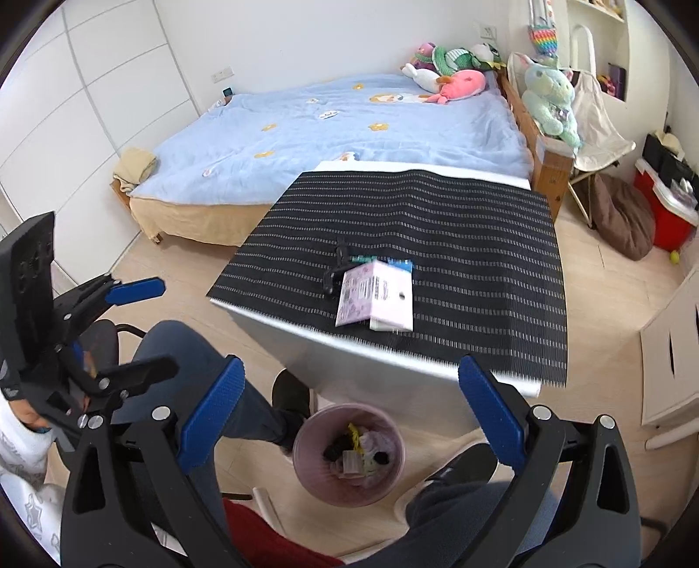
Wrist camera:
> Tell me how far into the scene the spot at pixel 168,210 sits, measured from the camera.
95.0cm.
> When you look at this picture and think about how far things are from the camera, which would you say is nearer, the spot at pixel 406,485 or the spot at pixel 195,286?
The spot at pixel 406,485.
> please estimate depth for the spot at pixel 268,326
29.9cm.
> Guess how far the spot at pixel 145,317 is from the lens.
105.1cm.
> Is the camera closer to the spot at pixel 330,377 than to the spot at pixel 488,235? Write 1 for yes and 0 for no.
0
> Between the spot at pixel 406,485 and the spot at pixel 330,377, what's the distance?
39.8cm.
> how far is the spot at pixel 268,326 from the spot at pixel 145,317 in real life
119.7cm.
